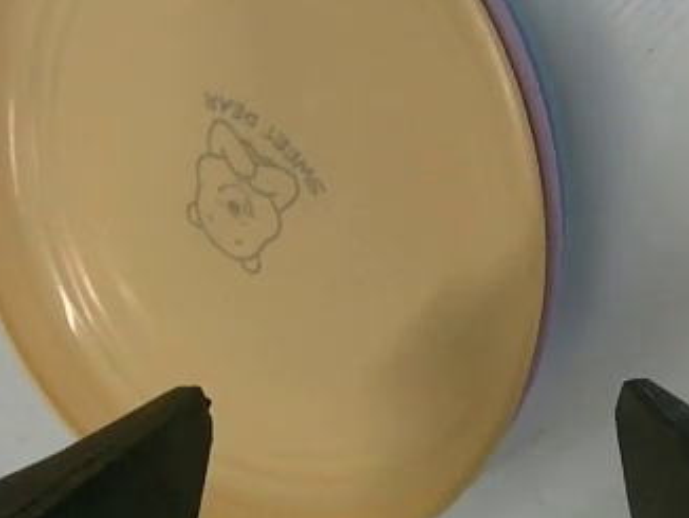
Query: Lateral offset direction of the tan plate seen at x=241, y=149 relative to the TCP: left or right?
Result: left
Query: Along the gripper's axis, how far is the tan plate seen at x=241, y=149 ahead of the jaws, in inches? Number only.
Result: 4.0
